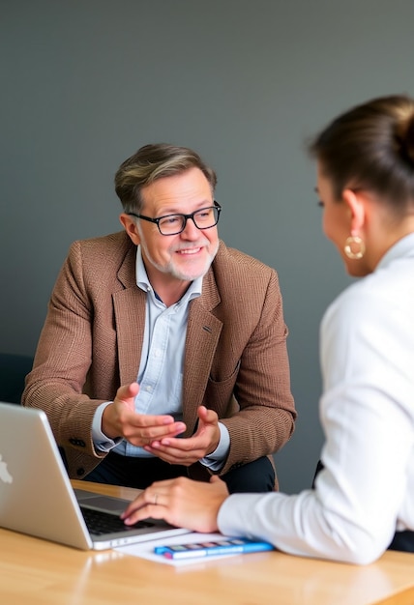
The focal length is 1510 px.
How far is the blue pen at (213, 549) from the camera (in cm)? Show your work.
Opposite edges: (154, 553), (268, 543)
Real size across the view: about 16.1 cm
Size in pixels = sqrt((268 - 154)^2 + (553 - 543)^2) = 114 px
Depth = focal length * real size / size in pixels = 1510 * 16.1 / 114 = 213.3 cm
